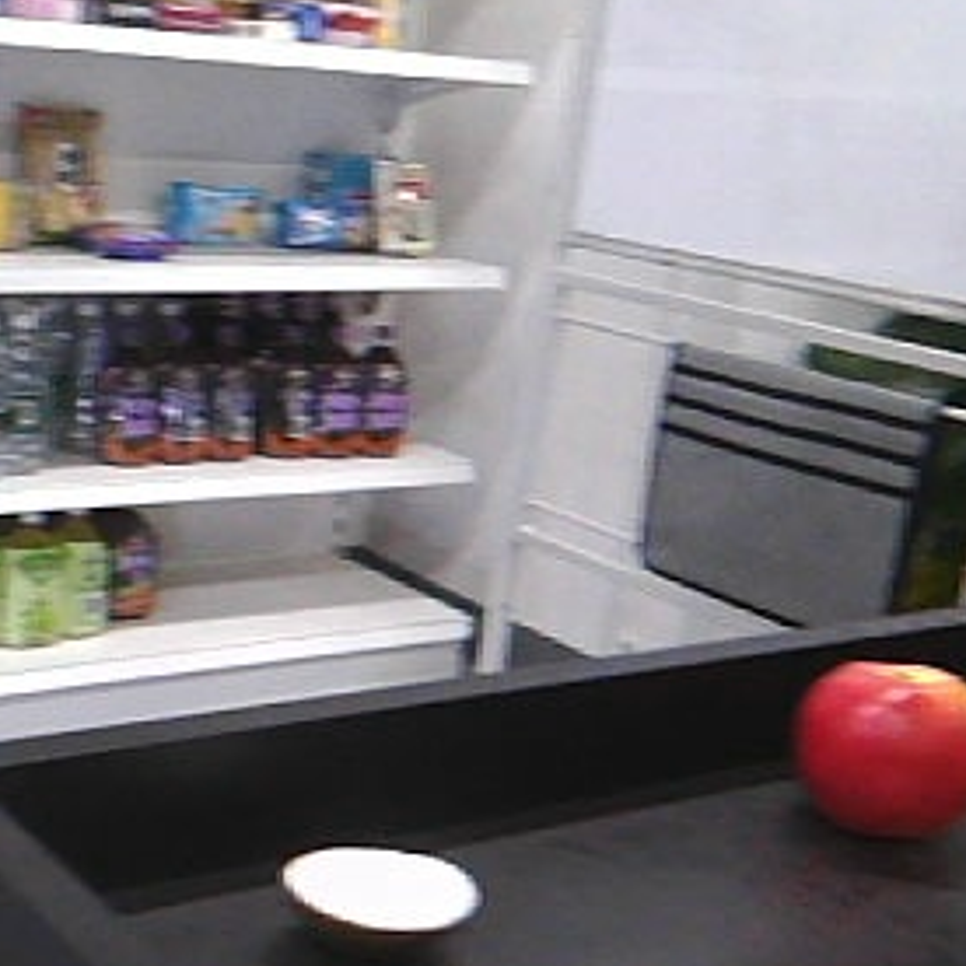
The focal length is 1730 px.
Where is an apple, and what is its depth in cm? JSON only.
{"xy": [894, 740], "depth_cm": 85.0}
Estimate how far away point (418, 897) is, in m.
0.721
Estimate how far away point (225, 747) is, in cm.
76.7
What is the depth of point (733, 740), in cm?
92.7
